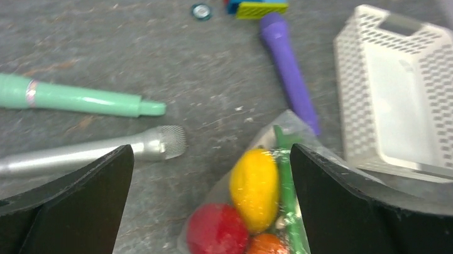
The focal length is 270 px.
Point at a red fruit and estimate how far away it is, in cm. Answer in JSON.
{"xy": [217, 231], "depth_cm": 28.9}
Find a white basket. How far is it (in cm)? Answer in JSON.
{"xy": [408, 92], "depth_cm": 54.0}
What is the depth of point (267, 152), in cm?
32.5
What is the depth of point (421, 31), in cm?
51.1
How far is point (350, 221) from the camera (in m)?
0.09
